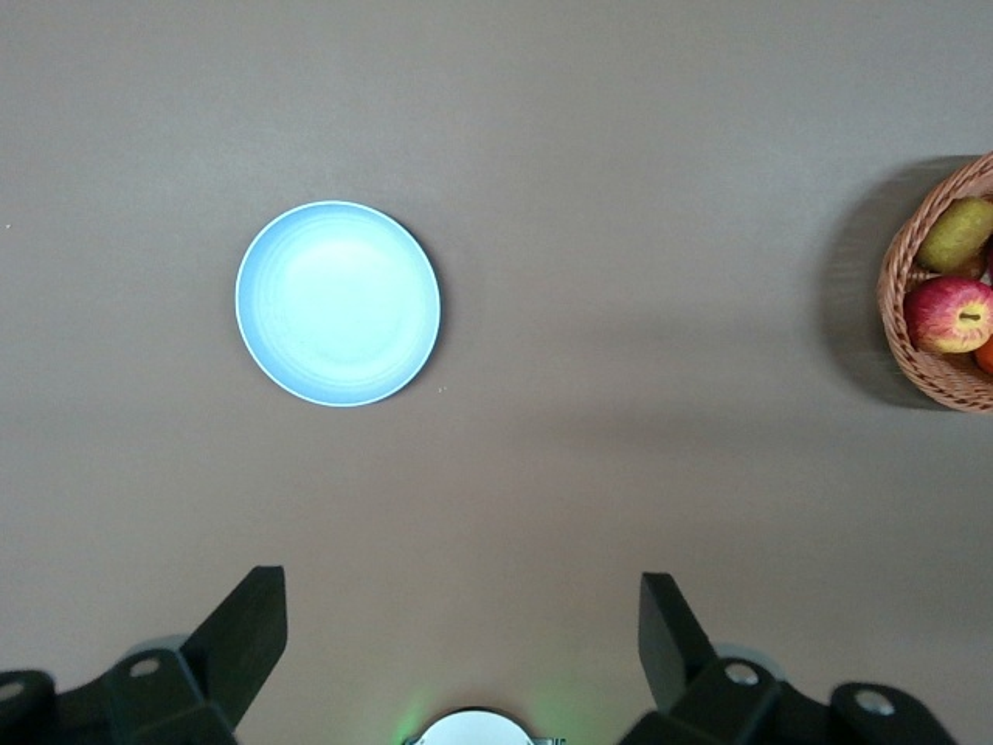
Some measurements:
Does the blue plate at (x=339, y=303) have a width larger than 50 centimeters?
No.
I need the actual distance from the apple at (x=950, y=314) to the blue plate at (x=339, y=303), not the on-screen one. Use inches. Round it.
About 22 inches.
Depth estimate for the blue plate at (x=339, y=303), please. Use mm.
About 600 millimeters.
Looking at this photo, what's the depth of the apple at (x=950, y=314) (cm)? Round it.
About 53 centimeters.
